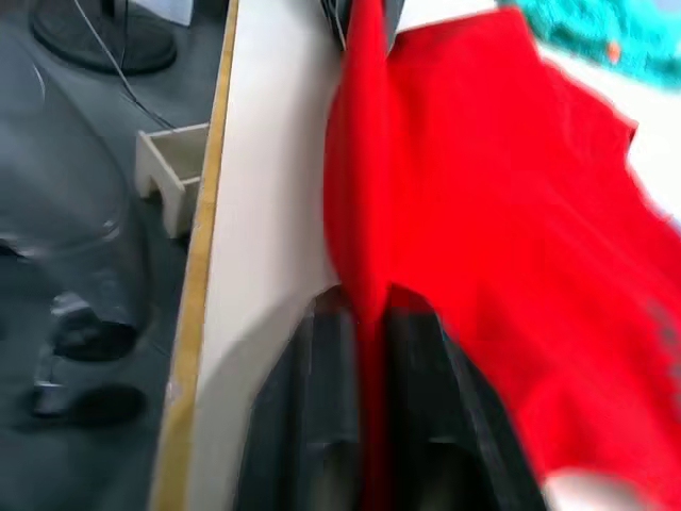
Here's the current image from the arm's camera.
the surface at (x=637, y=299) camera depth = 5.8 inches
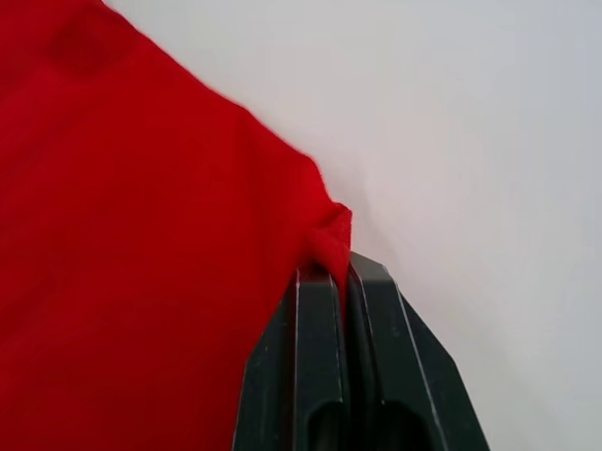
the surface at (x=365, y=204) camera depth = 4.6 inches
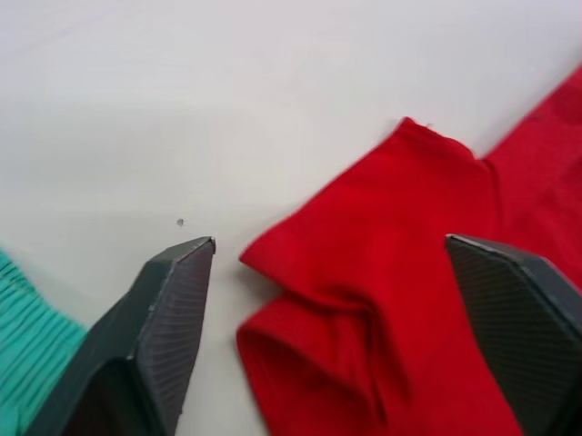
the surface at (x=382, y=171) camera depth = 6.9 inches
